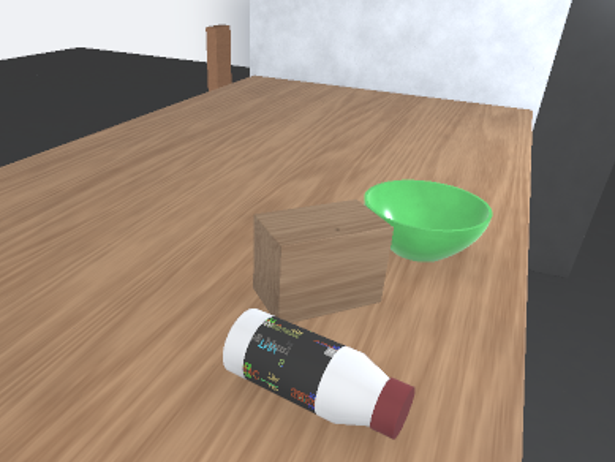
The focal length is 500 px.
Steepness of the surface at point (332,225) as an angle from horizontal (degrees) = 0
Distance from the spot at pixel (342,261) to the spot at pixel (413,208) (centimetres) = 17.6
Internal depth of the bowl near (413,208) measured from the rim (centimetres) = 4.4
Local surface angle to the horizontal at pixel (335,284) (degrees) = 90
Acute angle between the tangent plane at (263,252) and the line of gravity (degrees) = 0
